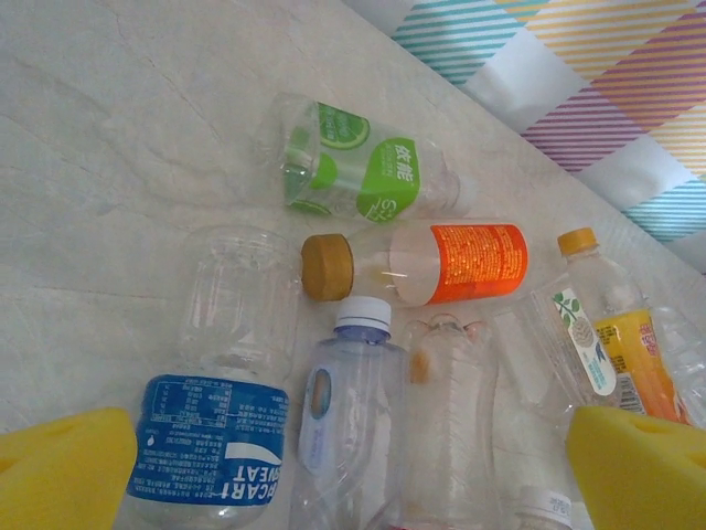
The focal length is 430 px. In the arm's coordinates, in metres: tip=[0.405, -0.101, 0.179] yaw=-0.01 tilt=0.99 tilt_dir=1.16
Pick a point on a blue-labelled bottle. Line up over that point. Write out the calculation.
Blue-labelled bottle: at (210, 453)
Going straight down, the gripper lands at: (225, 444)
Error right in the image: about -0.005 m
Error up in the image: about -0.003 m
Image right, in the arm's axes = (cos(yaw), sin(yaw)) = (cos(-0.01), sin(-0.01)) = (1.000, -0.010)
Image up, in the arm's axes = (-sin(yaw), cos(yaw)) = (0.010, 1.000)
Move = error right * image right + error up * image up = -0.005 * (1.000, -0.010) + (-0.003) * (0.010, 1.000) = (-0.005, -0.003) m
New position = tip + move = (0.405, -0.101) + (-0.005, -0.003) = (0.400, -0.104) m
Length of the move = sqrt((-0.005)^2 + (-0.003)^2) = 0.006 m
Lined up already (within 0.02 m)? 0.006 < 0.02, so yes
